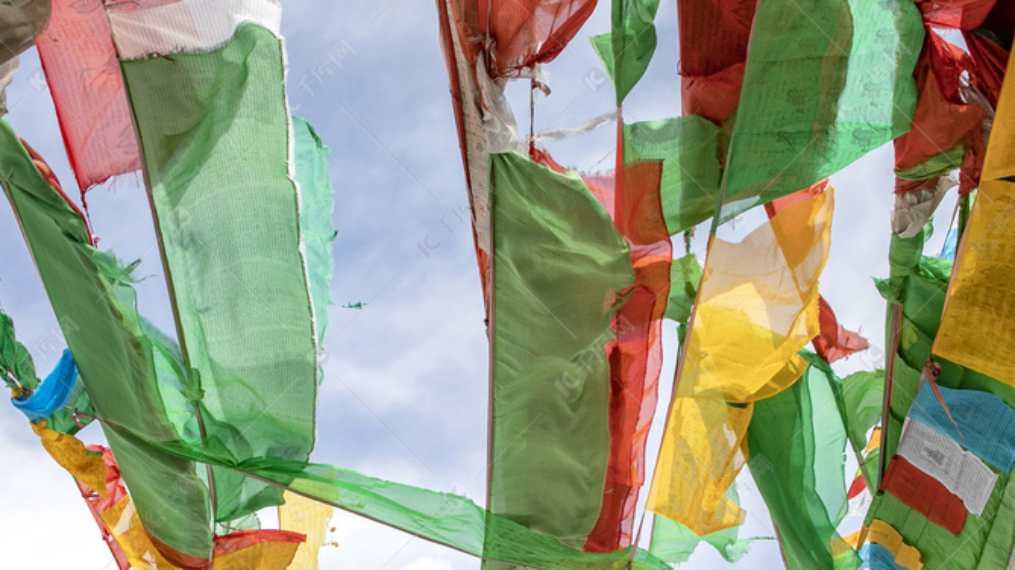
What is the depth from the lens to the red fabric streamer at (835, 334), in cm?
435.2
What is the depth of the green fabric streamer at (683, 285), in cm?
382.4
